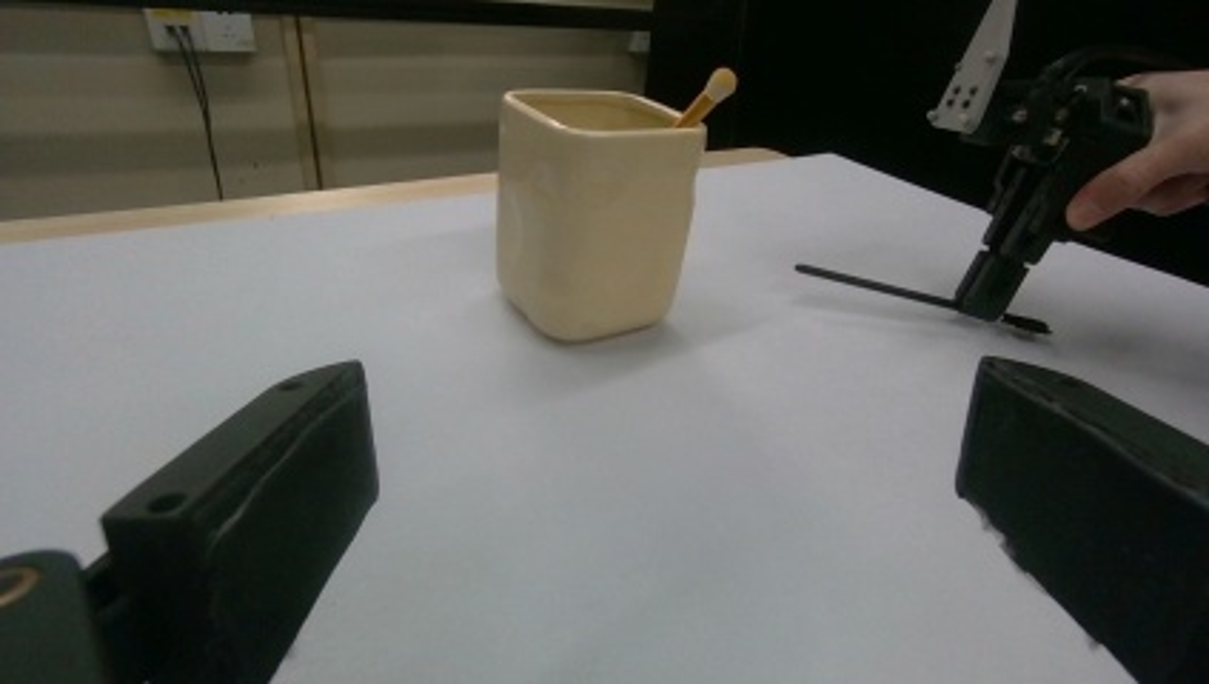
> Would you mind estimating how wide the cup is? Tell me briefly.
I'd estimate 0.099 metres.
